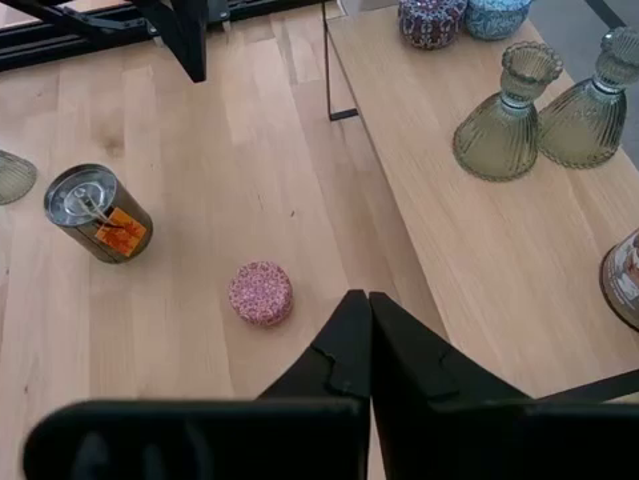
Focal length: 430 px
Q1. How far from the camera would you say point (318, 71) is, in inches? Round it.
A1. 24 in

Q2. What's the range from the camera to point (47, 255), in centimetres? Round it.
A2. 51 cm

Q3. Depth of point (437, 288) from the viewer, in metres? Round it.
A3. 0.31 m

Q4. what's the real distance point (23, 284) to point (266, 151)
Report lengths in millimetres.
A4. 324 mm

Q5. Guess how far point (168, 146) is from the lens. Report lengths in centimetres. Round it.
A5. 57 cm

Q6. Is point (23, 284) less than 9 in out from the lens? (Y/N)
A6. N

